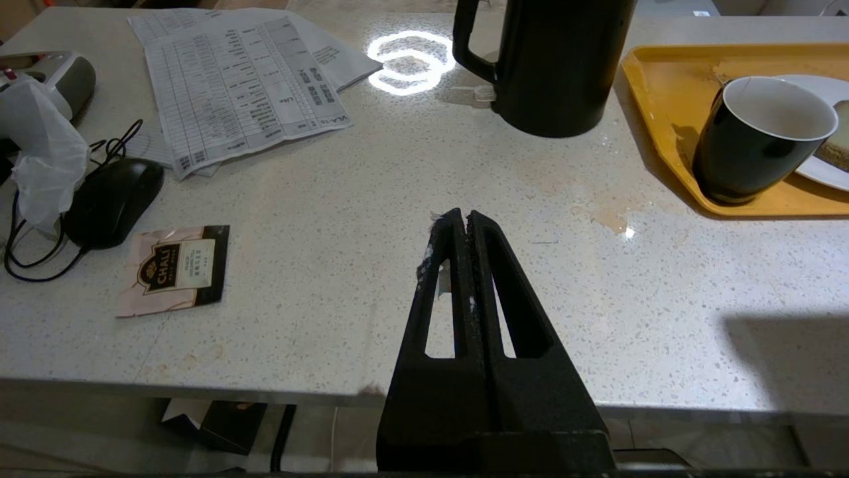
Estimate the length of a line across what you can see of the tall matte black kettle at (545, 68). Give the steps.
True size ≈ 15.9 cm
Edge pixels: (467, 68), (615, 68)
Size in the image = 615 − 467 = 148 px
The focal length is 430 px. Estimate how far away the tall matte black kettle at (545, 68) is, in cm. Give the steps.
Distance from the camera = focal length × true size ÷ size in the image = 430 × 15.9 ÷ 148 = 46.2 cm
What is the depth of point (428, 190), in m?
0.457
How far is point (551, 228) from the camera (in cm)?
42.8
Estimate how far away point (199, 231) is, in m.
0.416
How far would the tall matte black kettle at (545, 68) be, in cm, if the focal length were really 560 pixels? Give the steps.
Distance from the camera = focal length × true size ÷ size in the image = 560 × 15.9 ÷ 148 = 60.2 cm
